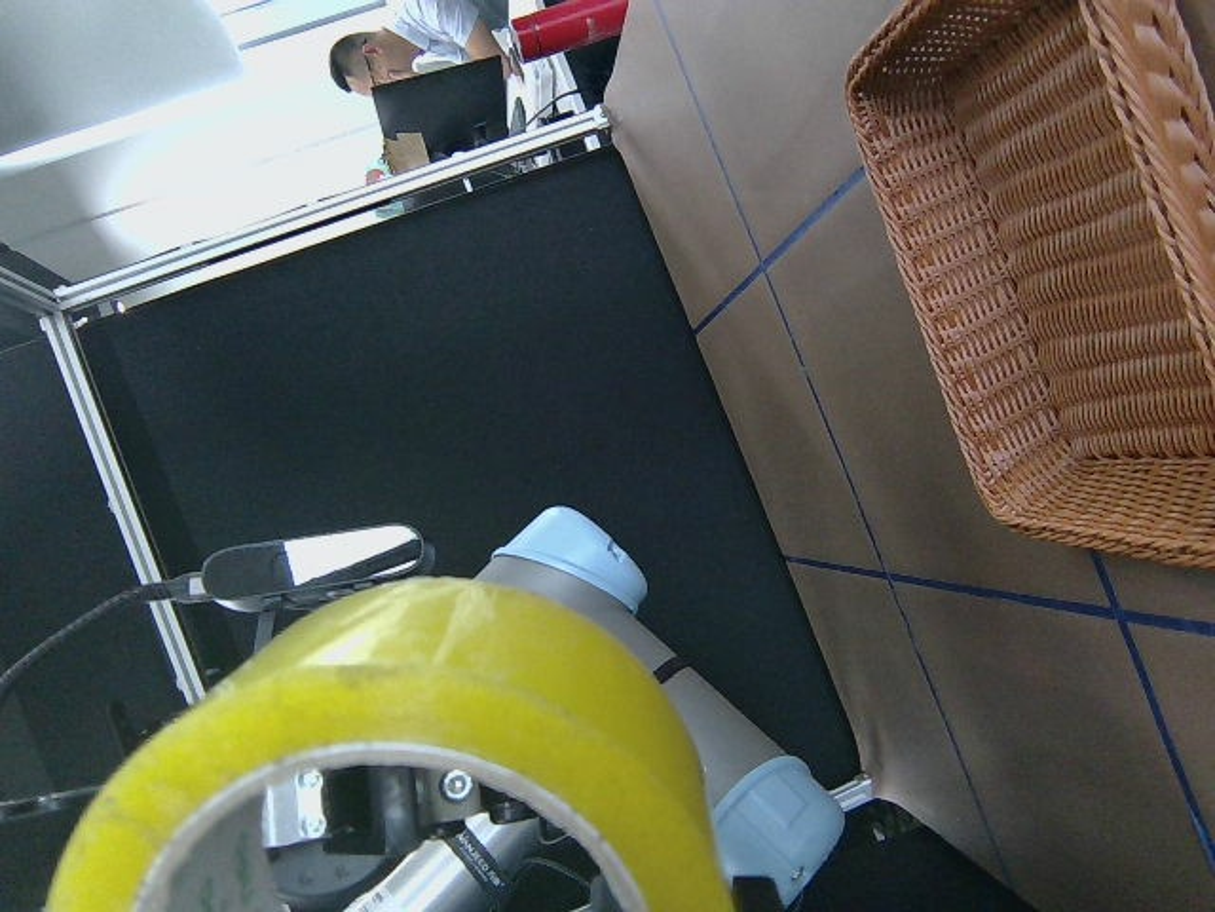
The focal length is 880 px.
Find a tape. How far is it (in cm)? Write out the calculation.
Pixel: (483, 679)
Edges: (145, 745), (691, 745)
Size in pixels = 691 − 145 = 546 px
True size ≈ 8.3 cm
Distance from the camera = focal length × true size ÷ size in pixels = 880 × 8.3 ÷ 546 = 13.4 cm
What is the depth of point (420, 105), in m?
2.133
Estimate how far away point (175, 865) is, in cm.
12.3
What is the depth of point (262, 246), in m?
1.392
